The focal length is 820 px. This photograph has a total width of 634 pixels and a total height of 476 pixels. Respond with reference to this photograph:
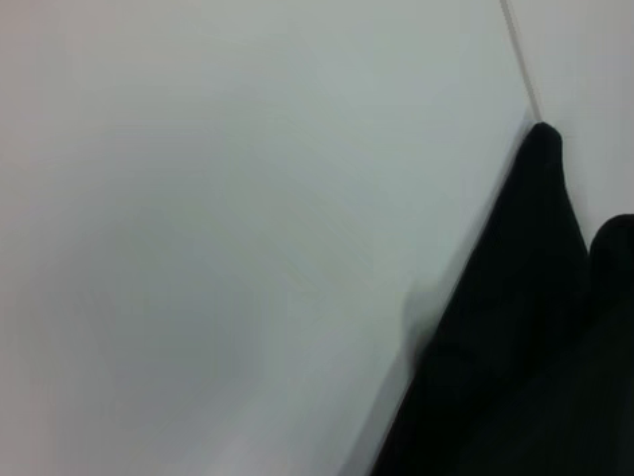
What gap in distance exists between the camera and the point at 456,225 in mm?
258

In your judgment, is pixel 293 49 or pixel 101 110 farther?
pixel 293 49

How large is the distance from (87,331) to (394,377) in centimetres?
10.4

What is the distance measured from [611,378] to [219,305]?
0.14 metres

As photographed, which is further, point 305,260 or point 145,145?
point 305,260

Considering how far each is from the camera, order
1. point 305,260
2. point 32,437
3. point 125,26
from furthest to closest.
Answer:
point 305,260, point 125,26, point 32,437

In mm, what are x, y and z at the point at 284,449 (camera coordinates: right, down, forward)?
(-7, 48, 182)

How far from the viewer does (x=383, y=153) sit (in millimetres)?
225

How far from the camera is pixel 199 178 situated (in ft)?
0.54

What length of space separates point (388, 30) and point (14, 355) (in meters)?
0.14

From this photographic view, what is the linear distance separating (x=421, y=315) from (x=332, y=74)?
7.5cm

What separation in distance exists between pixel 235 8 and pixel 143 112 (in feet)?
0.12

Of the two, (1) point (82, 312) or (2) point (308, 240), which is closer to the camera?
(1) point (82, 312)

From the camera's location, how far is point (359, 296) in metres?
0.21

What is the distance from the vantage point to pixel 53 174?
137 millimetres

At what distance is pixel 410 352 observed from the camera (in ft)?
0.76

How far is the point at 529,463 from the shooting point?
225 mm

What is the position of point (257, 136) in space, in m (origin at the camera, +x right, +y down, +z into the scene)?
(-0.013, -0.022, 0.182)

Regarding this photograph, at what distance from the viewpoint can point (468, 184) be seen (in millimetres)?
266

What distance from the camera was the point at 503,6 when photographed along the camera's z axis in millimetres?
293

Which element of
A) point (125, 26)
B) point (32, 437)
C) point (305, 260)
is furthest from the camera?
point (305, 260)

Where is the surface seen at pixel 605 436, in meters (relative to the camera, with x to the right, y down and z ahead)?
(0.086, 0.060, 0.250)

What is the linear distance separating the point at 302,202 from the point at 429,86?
7.5 centimetres
